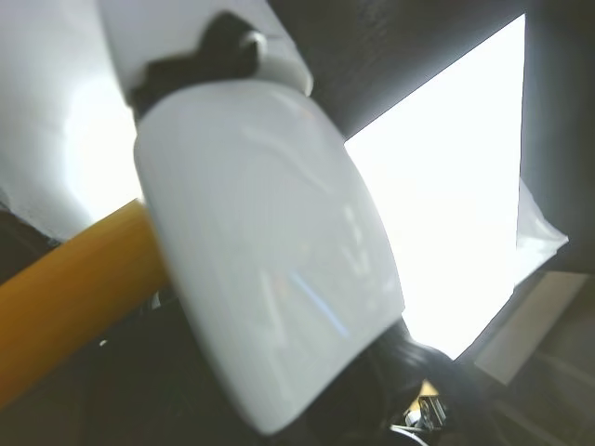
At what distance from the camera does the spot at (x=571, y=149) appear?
50.5 centimeters

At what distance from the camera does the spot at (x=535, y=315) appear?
190.4 centimeters

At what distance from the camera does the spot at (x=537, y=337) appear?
184.3 centimeters

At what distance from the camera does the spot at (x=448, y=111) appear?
38.3 centimeters

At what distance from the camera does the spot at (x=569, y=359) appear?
188.8 centimeters

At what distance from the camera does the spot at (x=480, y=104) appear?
40.5 centimeters

